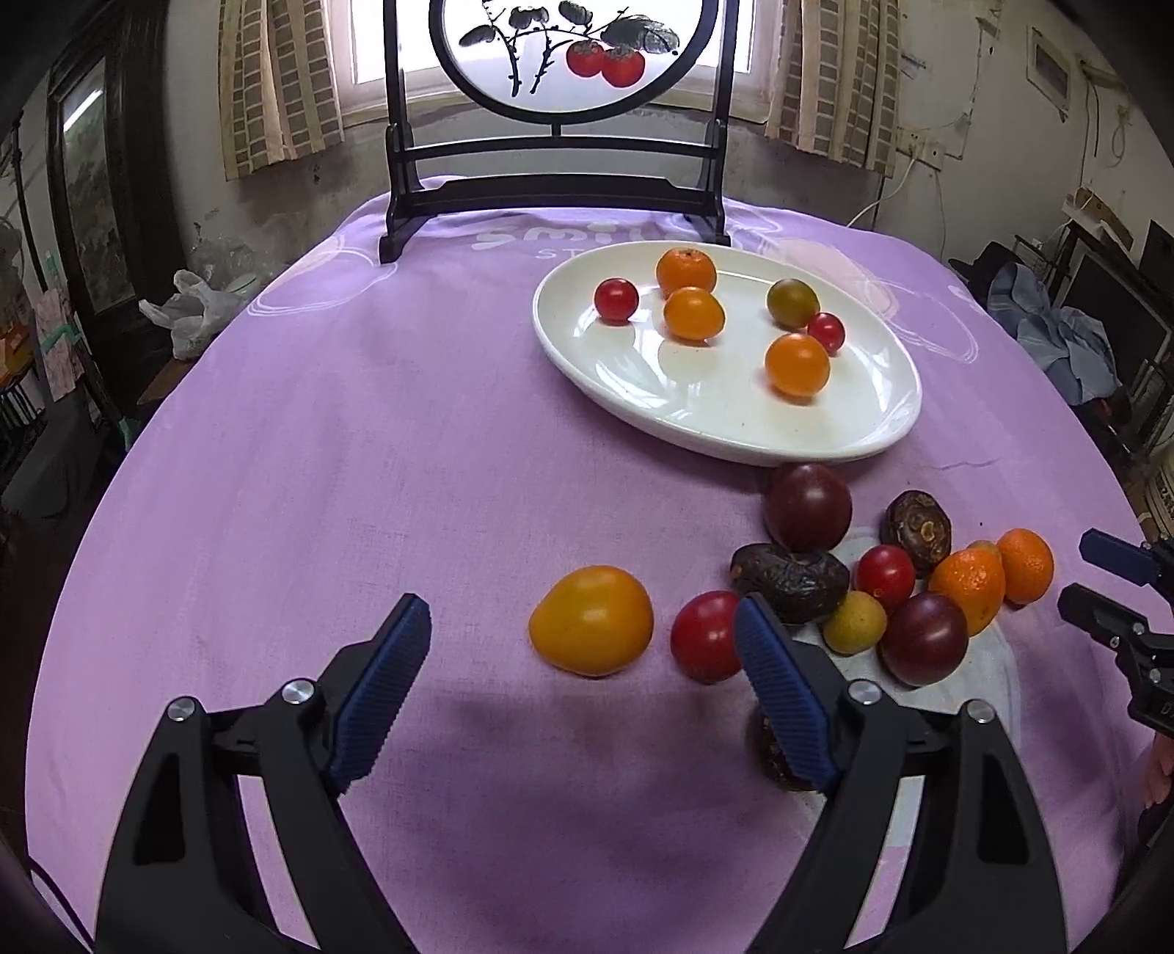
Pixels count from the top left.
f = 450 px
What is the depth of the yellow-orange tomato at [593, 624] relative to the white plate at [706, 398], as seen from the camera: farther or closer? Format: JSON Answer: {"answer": "closer"}
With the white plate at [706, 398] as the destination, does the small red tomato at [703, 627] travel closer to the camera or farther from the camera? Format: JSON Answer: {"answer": "farther"}
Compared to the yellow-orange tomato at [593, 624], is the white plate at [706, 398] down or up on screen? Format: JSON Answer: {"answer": "up"}
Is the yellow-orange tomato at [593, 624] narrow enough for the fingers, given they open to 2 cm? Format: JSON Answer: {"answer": false}
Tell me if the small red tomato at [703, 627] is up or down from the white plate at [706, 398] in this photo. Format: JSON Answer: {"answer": "down"}
